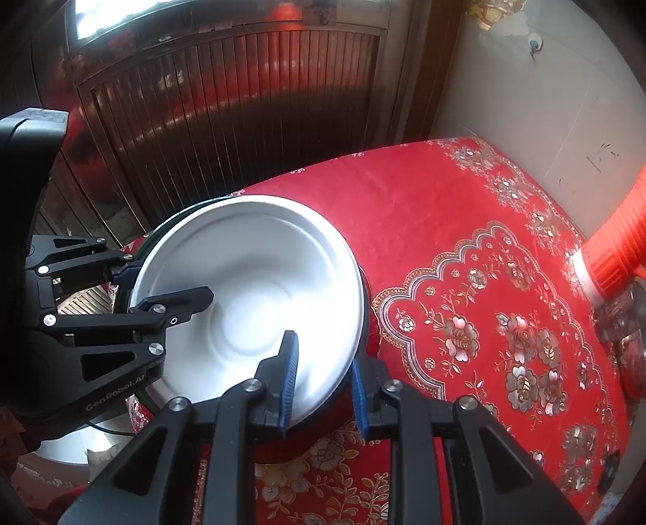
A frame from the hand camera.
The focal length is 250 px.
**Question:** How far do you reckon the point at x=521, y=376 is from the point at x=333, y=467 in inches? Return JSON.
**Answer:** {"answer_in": 8.4}

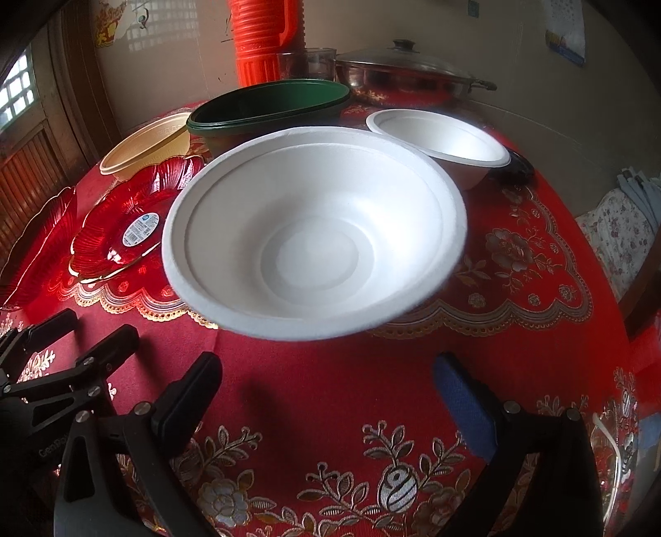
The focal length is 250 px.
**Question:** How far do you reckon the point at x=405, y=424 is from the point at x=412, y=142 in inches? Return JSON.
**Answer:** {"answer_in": 9.8}

